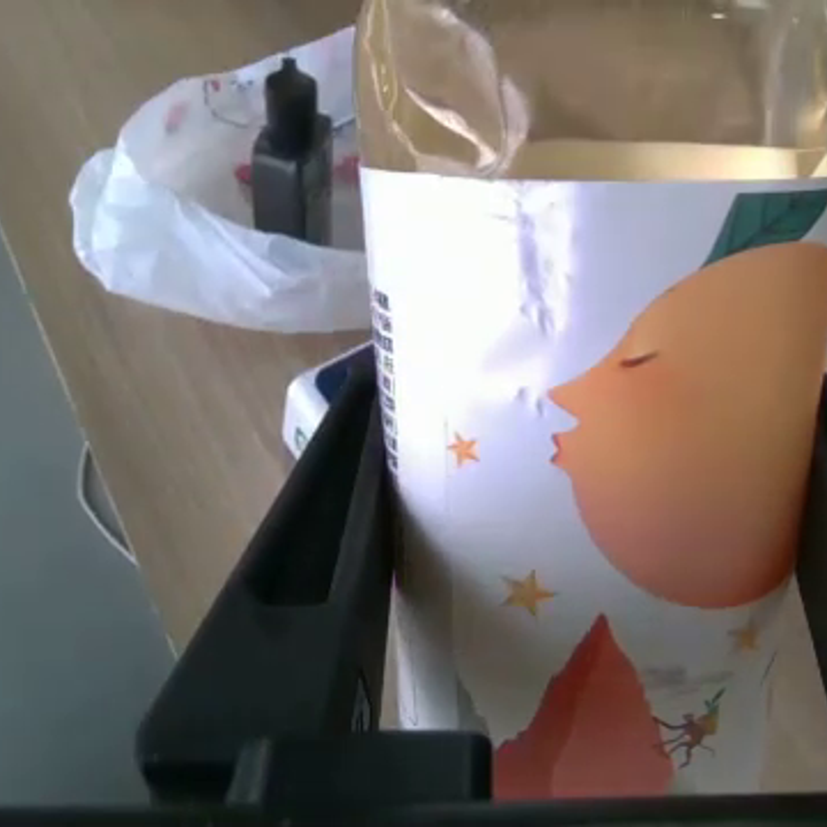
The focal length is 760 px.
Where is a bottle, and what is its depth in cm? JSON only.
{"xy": [612, 138], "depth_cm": 8.0}
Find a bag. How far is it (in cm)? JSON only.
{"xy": [173, 249], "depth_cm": 44.0}
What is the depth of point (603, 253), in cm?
8.0
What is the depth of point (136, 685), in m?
0.971
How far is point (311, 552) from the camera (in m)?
0.092
